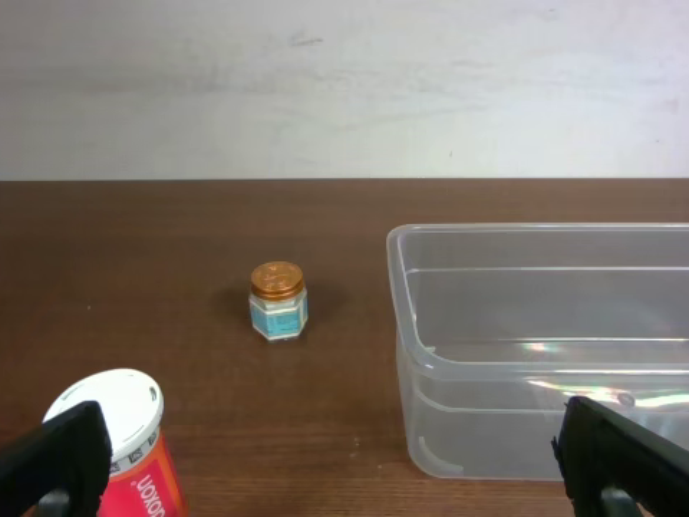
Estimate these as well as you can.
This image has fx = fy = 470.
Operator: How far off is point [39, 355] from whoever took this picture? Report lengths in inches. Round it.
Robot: 14 in.
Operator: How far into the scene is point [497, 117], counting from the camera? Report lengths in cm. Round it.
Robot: 58 cm.
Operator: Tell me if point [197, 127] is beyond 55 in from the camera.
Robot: No.
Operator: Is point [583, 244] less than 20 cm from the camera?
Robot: No.
